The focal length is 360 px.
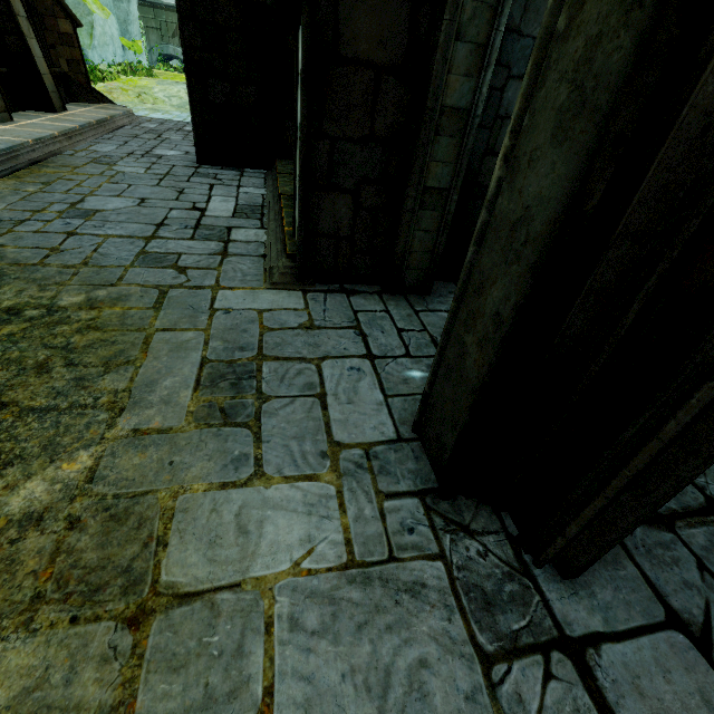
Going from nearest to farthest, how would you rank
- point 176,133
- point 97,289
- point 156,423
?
point 156,423, point 97,289, point 176,133

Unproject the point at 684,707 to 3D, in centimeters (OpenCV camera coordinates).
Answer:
(140, 150, 153)

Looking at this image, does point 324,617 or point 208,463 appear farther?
point 208,463

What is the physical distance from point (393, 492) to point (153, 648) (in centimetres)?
132

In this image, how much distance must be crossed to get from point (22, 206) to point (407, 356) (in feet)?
18.9

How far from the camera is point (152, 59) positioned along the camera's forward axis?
28656 mm

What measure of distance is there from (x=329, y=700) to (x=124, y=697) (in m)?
0.77

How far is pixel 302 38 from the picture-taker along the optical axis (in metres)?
2.85

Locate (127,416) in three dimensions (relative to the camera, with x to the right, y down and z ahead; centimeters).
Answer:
(-152, 40, 237)

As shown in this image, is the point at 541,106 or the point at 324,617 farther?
the point at 324,617

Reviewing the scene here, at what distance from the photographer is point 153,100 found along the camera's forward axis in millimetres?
16562

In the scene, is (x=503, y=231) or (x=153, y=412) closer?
(x=503, y=231)

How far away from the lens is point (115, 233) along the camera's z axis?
4641 millimetres

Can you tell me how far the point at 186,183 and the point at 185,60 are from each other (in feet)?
8.42

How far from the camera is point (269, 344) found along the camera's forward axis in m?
3.19

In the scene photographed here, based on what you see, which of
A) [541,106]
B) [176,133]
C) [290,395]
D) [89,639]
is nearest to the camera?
[541,106]

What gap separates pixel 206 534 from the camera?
72.6 inches

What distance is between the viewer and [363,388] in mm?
2855

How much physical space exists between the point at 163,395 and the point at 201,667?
5.50 feet

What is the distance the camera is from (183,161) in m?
8.29

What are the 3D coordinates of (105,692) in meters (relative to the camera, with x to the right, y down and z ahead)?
(-0.95, 1.27, 1.35)

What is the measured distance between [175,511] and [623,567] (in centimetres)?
246

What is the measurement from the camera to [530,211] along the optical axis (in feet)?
4.58
